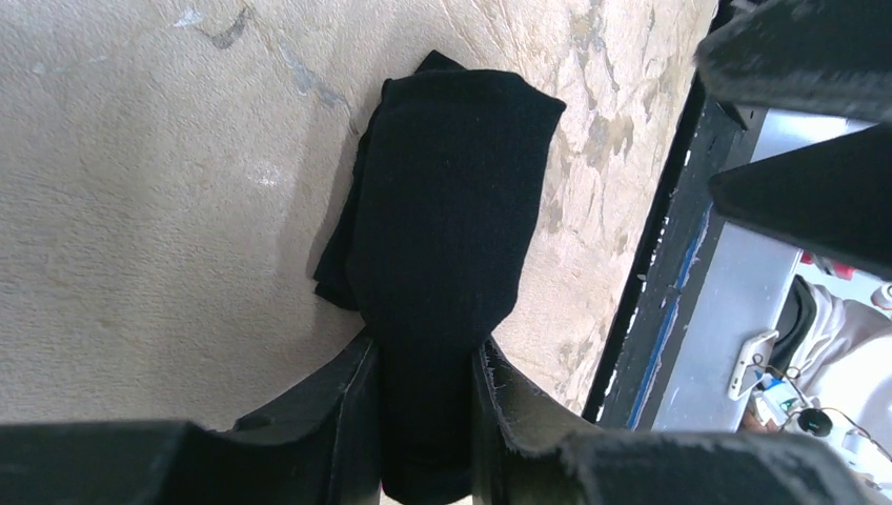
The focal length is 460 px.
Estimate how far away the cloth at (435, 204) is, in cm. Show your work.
Physical size ≈ 9.1 cm
Edge pixels: (381, 425), (469, 71)
Size in pixels = √((469 - 381)² + (425 - 71)²) = 365 px
Distance = focal length × physical size / size in pixels = 460 × 9.1 / 365 = 11.5 cm
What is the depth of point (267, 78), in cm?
10.9
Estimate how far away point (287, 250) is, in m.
0.125
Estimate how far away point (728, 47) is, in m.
0.084
